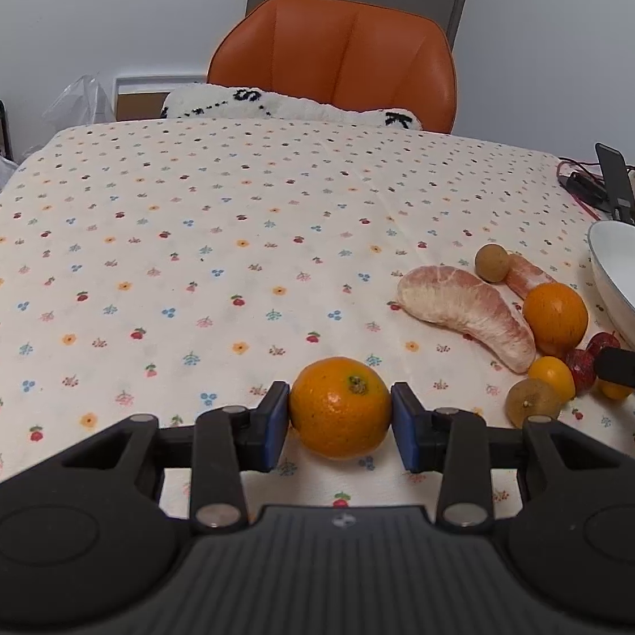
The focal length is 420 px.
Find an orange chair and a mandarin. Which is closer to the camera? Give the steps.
Orange chair: pixel (341, 61), depth ≈ 75.3 cm
Mandarin: pixel (340, 415), depth ≈ 13.3 cm
Depths: 13.3 < 75.3
Answer: mandarin
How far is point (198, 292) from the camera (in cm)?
22.3
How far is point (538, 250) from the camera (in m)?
0.33
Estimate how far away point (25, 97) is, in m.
1.19
